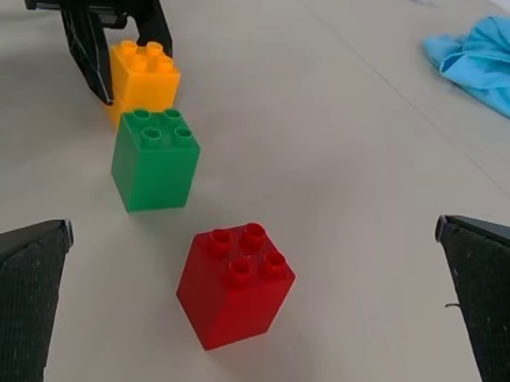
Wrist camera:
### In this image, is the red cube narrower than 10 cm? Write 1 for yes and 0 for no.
1

